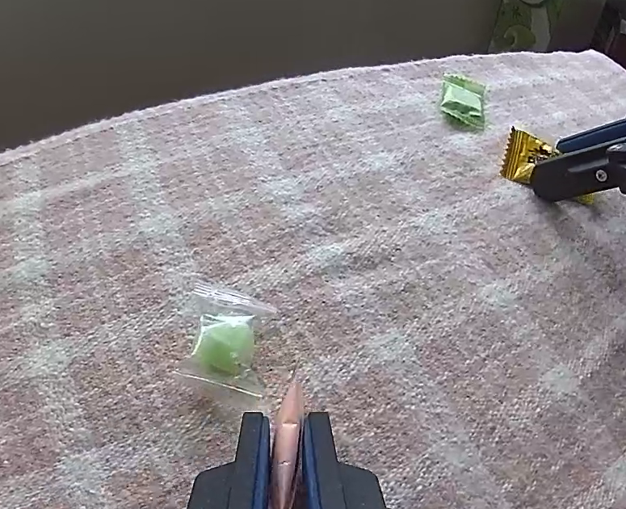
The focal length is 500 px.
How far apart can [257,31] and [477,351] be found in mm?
589

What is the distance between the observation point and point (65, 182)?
186mm

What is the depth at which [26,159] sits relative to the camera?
19.4cm

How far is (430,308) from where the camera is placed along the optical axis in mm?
162

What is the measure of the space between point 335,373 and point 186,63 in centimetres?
56.8

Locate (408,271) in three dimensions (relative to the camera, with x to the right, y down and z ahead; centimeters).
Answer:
(3.3, 0.6, 17.2)

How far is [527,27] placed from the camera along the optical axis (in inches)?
29.18

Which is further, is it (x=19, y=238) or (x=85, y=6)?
(x=85, y=6)

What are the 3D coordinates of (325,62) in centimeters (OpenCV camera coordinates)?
(2.2, -29.0, 71.1)

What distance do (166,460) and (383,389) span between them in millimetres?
65

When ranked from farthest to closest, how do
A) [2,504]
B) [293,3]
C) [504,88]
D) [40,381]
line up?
[293,3]
[504,88]
[40,381]
[2,504]

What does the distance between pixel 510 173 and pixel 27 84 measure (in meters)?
0.543

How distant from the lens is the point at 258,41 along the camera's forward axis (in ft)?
2.078

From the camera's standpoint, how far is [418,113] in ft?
0.801

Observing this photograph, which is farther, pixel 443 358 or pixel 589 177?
pixel 589 177

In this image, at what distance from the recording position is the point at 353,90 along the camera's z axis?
25.2cm

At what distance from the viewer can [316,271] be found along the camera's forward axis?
0.548 ft

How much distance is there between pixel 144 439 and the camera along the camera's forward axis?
4.79 inches

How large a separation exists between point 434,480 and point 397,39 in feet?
2.446

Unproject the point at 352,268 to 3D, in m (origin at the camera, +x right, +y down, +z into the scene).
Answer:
(0.014, 0.005, 0.170)

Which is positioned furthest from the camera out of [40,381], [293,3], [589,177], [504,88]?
[293,3]

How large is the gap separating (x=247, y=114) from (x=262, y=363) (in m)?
0.130
